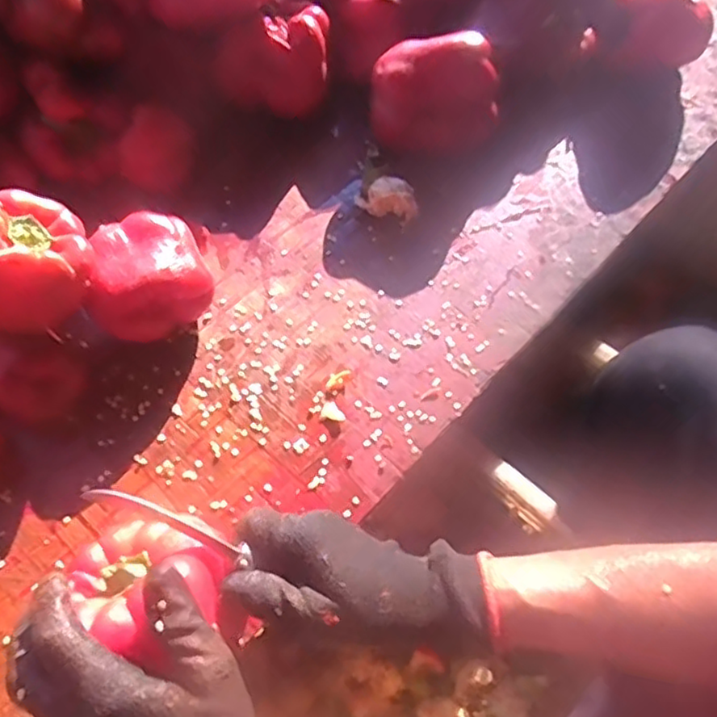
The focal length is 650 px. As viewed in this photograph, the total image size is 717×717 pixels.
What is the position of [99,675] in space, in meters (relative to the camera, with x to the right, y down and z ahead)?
(-0.116, 0.141, 0.289)

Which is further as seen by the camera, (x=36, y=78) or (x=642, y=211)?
(x=642, y=211)

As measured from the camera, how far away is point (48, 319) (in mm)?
416

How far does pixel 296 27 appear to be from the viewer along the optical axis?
54.9 centimetres

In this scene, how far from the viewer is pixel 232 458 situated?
453 mm

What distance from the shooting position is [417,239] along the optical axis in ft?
1.804

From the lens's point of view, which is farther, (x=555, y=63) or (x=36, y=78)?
(x=555, y=63)

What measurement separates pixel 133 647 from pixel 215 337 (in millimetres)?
245

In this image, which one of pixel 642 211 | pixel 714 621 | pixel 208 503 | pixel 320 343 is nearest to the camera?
pixel 714 621

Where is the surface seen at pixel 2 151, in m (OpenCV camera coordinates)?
(-0.286, -0.166, 0.519)

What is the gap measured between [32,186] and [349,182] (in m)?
0.264

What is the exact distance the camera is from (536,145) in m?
0.605

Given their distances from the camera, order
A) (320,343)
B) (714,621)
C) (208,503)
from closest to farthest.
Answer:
(714,621) → (208,503) → (320,343)

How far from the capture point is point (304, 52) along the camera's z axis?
1.828ft

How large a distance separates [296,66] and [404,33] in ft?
0.335

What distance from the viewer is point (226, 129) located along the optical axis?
571 millimetres

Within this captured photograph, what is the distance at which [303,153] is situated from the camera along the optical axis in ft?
1.952

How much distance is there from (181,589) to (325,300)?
26.6 cm

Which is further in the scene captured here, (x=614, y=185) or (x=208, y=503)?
(x=614, y=185)

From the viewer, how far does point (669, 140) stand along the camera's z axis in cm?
59.4

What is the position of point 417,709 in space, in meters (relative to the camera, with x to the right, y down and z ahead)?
(0.049, 0.294, 0.542)

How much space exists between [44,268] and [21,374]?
0.080m

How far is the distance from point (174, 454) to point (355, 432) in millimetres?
129
